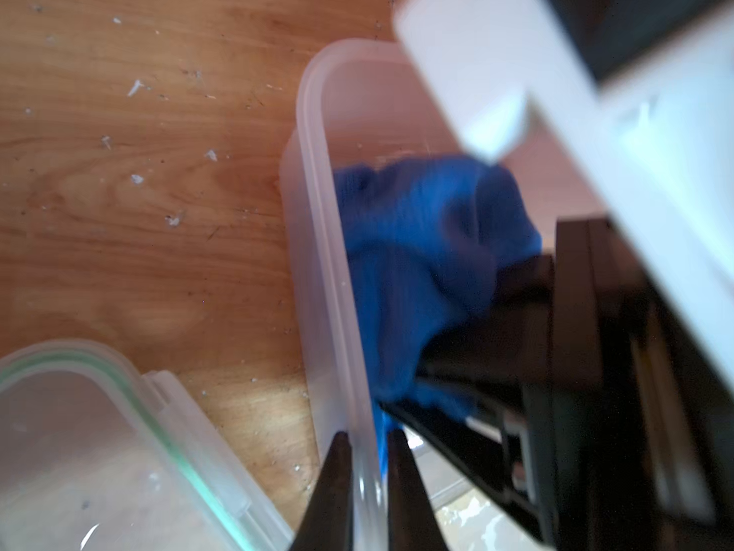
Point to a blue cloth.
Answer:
(423, 257)

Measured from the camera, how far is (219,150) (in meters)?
0.132

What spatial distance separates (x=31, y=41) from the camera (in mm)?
107

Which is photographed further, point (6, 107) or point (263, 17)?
point (263, 17)

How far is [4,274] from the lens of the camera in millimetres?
105

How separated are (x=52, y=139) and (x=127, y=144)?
0.068ft

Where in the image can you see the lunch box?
[323, 237]

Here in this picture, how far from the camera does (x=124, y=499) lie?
0.117m

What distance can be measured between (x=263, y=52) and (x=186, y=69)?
33 millimetres

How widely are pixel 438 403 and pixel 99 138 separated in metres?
0.144

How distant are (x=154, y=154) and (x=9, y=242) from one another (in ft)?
0.163

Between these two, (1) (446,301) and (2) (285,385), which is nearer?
(1) (446,301)

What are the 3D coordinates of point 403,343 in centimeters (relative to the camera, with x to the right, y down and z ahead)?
(1.1, 1.9, 10.2)

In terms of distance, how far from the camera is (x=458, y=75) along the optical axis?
50mm

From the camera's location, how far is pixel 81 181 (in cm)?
11.3

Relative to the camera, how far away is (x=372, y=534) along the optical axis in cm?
8.8

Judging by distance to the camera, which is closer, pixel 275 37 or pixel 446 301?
pixel 446 301

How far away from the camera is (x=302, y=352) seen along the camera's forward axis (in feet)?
0.473

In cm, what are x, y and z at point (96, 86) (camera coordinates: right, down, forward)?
(-9.5, -6.2, 11.5)
